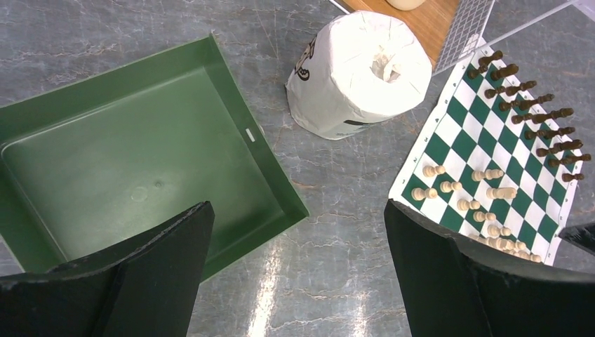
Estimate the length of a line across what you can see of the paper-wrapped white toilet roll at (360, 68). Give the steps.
Actual size ≈ 14.0 cm
Opposite edges: (288, 100), (419, 43)
Apparent size = √((419 - 288)² + (100 - 43)²) = 143 px
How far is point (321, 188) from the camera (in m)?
0.353
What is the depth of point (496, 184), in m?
0.465
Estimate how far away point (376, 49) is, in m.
0.269
